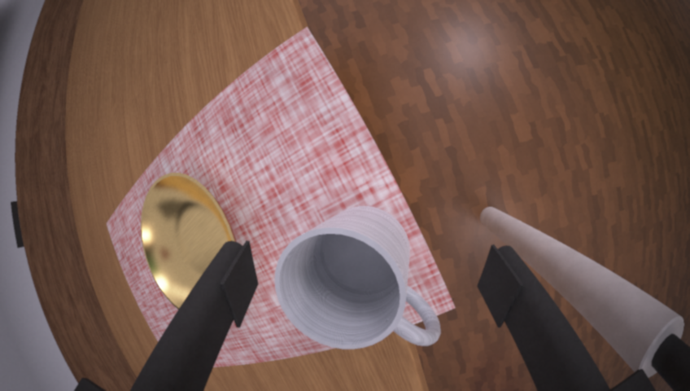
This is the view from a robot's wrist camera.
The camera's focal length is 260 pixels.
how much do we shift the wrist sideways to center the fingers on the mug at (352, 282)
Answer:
8 mm left
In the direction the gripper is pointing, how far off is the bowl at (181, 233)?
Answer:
Roughly 121 mm
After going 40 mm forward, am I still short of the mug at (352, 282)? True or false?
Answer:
True
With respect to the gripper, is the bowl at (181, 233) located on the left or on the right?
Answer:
Left
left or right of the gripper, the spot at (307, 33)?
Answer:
Left
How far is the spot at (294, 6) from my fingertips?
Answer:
Roughly 232 mm
